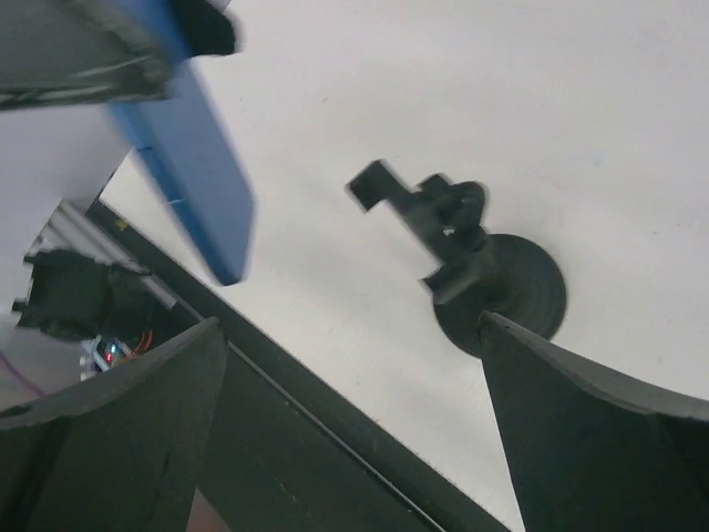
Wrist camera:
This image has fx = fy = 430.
pixel [217, 346] distance from viewpoint	14 centimetres
closer to viewer pixel [397, 509] vs pixel [221, 63]	pixel [397, 509]
pixel [199, 103] depth	17 centimetres
pixel [29, 335] camera range	64 centimetres
distance between pixel [512, 401] and pixel [199, 103]	15 centimetres
farther from viewpoint pixel [512, 401] vs pixel [370, 27]	pixel [370, 27]
Euclidean distance pixel [221, 63] to pixel [397, 509]	63 centimetres
